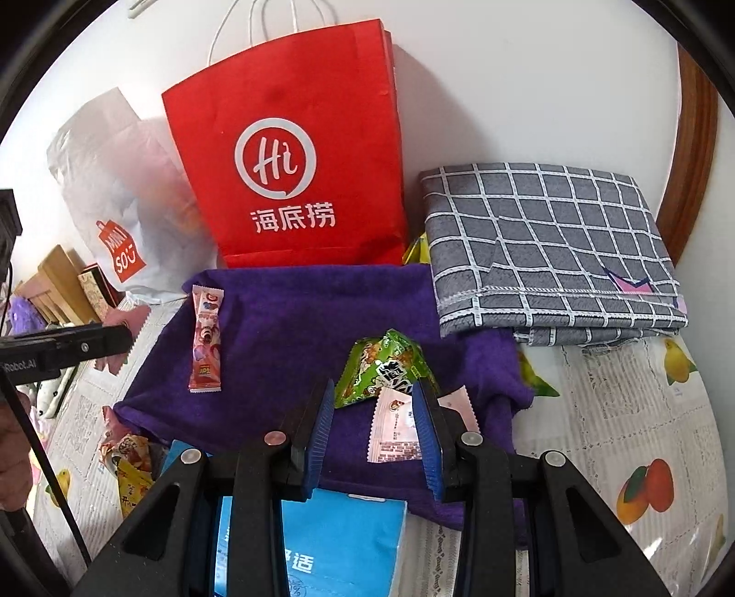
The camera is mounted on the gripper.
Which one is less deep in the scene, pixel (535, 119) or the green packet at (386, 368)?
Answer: green packet at (386, 368)
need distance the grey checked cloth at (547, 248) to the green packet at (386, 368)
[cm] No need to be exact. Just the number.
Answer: 20
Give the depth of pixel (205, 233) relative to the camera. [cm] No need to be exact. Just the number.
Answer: 32
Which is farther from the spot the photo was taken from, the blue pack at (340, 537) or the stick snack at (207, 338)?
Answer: stick snack
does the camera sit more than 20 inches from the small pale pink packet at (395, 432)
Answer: no
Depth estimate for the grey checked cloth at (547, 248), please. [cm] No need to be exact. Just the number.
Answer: 24
